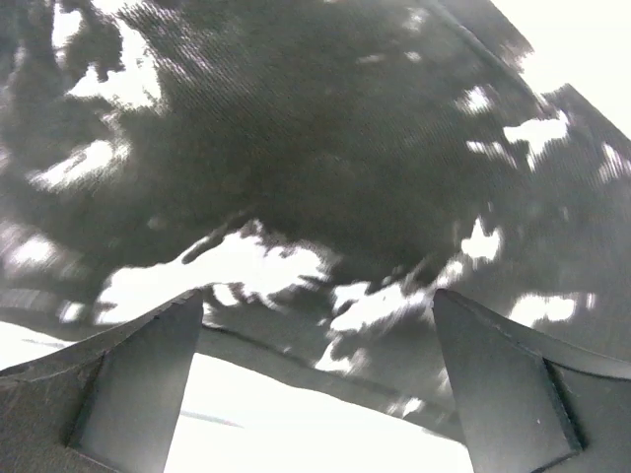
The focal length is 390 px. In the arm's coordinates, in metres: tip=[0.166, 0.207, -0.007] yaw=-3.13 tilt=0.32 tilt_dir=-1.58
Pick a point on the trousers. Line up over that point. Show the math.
Trousers: at (296, 148)
Going straight down, the gripper lands at: (315, 283)
Offset right in the picture ≈ -0.005 m
Offset up in the picture ≈ 0.056 m
Picture right, in the arm's axes = (cos(yaw), sin(yaw)) = (cos(-3.13), sin(-3.13)) = (-1.000, -0.012)
Picture up, in the arm's axes = (-sin(yaw), cos(yaw)) = (0.012, -1.000)
Move = offset right × picture right + offset up × picture up = -0.005 × (-1.000, -0.012) + 0.056 × (0.012, -1.000) = (0.006, -0.056) m
Target = tip + move = (0.166, 0.207) + (0.006, -0.056) = (0.172, 0.151) m
Length of the move = √(0.006² + (-0.056)²) = 0.056 m
Lined up before moving (within 0.02 m)? 0.056 ≥ 0.02, so no
